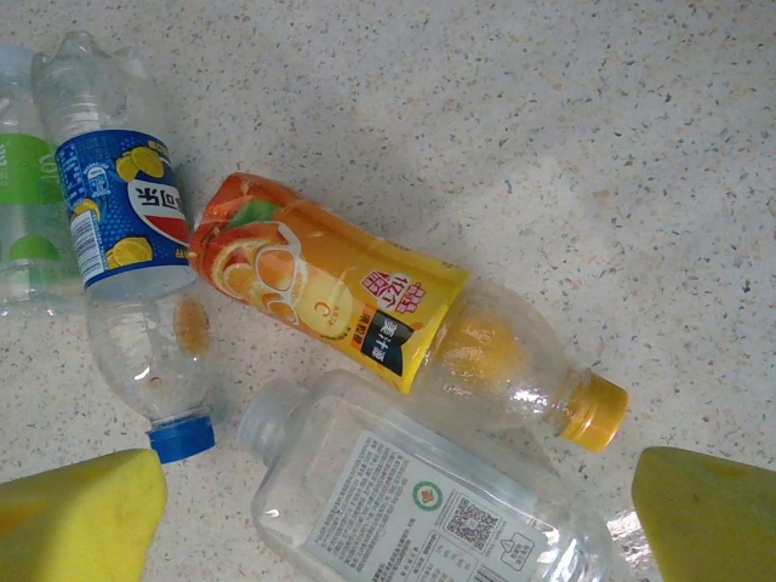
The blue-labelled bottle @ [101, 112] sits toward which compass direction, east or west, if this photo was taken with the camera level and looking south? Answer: East.
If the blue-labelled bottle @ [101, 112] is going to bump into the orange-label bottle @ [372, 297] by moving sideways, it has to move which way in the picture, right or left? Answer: Right.
